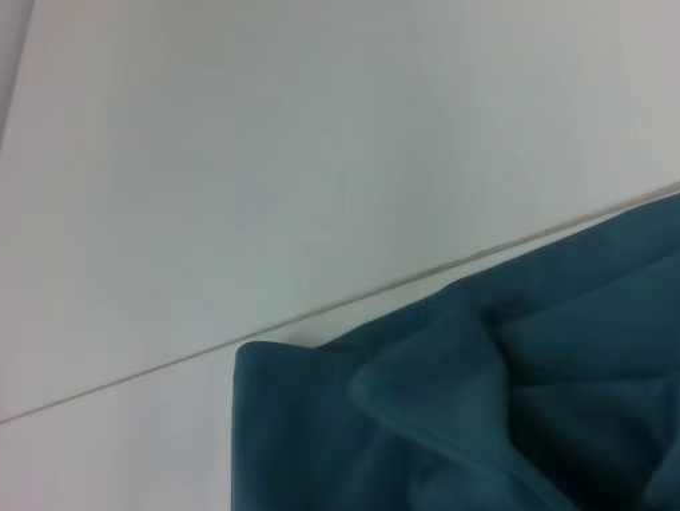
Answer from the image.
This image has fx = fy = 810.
What's the camera's distance to point 197,159? Roughly is fine.
=> 60 centimetres
What is the depth value of point 7,507? Roughly is fine.
=> 60 centimetres
Quick one: point 202,368 or point 624,278, which is farther out from the camera?
=> point 202,368
Point 258,407 further away than point 92,431? Reply YES or NO.
=> NO
From the camera's point of view, is point 593,383 more than 10 centimetres away? Reply YES or NO.
=> YES
